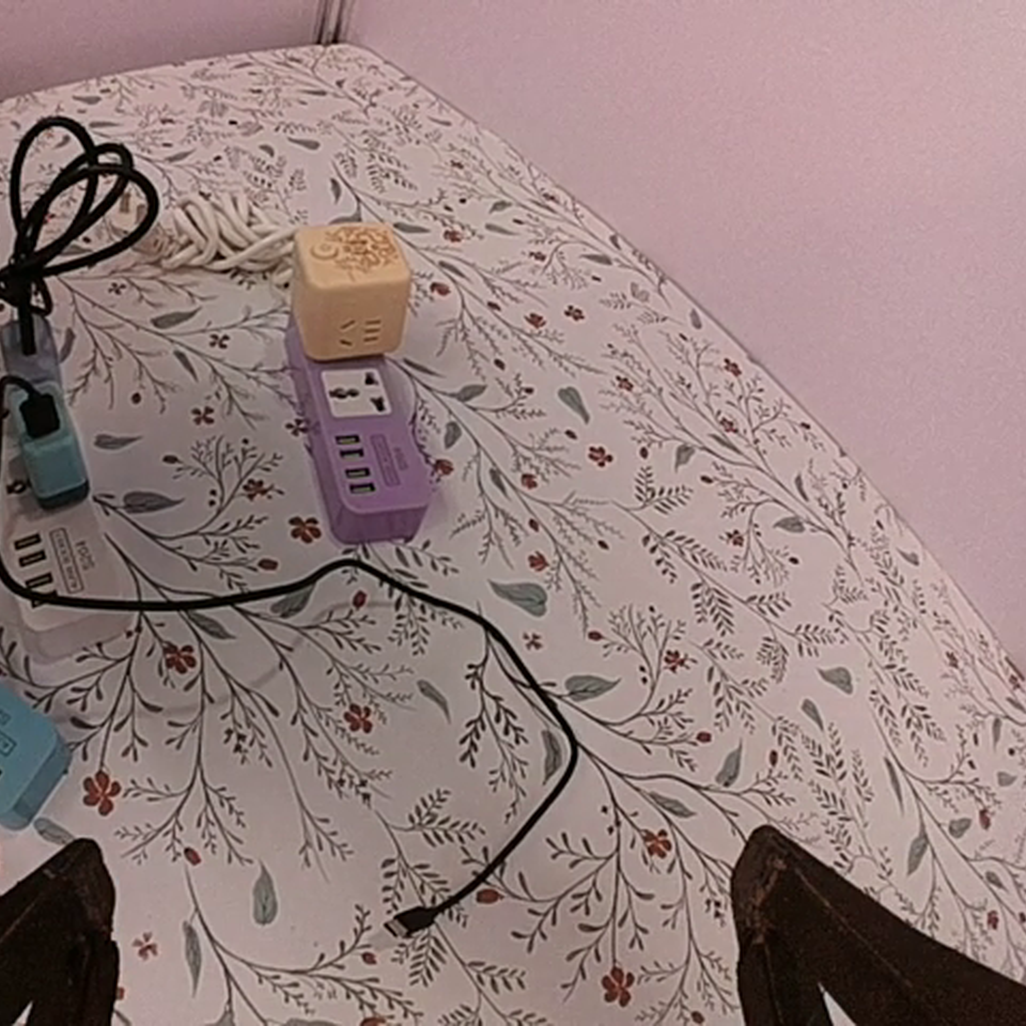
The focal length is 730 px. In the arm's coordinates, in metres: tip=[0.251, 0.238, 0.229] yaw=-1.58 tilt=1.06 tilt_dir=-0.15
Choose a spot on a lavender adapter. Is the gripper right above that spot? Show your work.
Lavender adapter: at (370, 464)
Where the gripper would land: (295, 931)
Gap right in the picture ≈ 0.023 m
Gap up in the picture ≈ 0.224 m
Picture right, in the arm's axes = (cos(yaw), sin(yaw)) = (cos(-1.58), sin(-1.58)) = (-0.009, -1.000)
Picture up, in the arm's axes = (-sin(yaw), cos(yaw)) = (1.000, -0.009)
Move = gap right × picture right + gap up × picture up = 0.023 × (-0.009, -1.000) + 0.224 × (1.000, -0.009) = (0.224, -0.025) m
Target = tip + move = (0.251, 0.238) + (0.224, -0.025) = (0.475, 0.213) m
Distance to move = √(0.224² + (-0.025)²) = 0.225 m
Lined up (within 0.02 m)? 0.225 ≥ 0.02, so no
